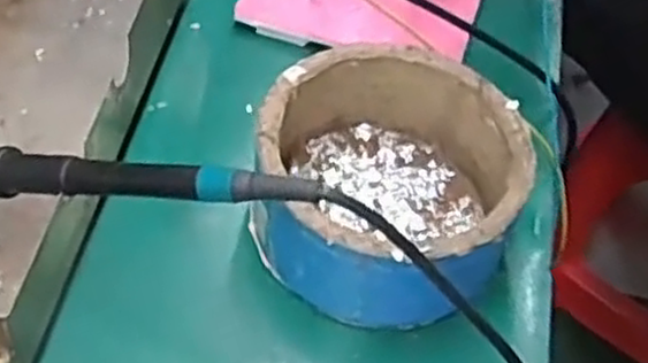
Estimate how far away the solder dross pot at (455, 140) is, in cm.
40.4
